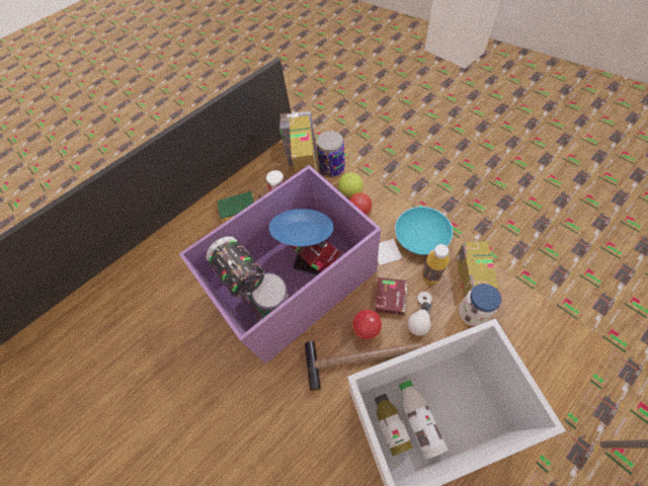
Operator: How far from the camera would you say the plate near <301, 227> is? Answer in cm. Number only.
Robot: 90.4
Operator: the depth at the surface at <275, 190>? Answer in cm. Number only.
Robot: 88.0
Operator: Which is nearer in depth, the surface at <516, 478> or the surface at <578, 267>?
Robot: surface at <516, 478>
